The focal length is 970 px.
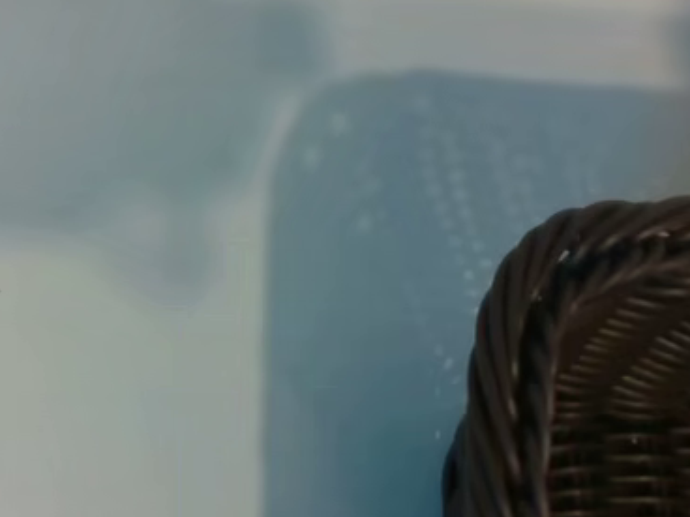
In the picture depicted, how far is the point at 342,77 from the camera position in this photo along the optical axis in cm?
25.6

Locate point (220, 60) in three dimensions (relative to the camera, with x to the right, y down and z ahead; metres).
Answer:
(-0.032, -0.050, 0.247)

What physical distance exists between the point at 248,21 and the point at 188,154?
0.039 metres

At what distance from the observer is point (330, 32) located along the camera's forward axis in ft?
0.846

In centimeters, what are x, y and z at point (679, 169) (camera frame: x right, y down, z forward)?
(9.3, -2.5, 28.0)

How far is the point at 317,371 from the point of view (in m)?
0.239

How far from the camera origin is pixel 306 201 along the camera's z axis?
247 millimetres

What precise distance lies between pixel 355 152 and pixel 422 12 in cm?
4.5

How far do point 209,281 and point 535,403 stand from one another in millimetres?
89

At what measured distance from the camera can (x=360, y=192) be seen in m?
0.252

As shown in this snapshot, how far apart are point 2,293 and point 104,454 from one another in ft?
0.145

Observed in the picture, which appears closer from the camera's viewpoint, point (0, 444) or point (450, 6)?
point (0, 444)

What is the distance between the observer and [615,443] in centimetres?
25.4

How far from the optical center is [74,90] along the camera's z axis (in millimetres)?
235

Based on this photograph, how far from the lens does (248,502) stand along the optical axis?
228 mm

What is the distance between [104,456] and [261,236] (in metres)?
0.065

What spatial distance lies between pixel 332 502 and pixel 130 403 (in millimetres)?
55

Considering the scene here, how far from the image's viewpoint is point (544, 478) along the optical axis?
0.181 m

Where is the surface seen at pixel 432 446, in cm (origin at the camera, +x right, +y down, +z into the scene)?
(2.2, 4.7, 24.4)
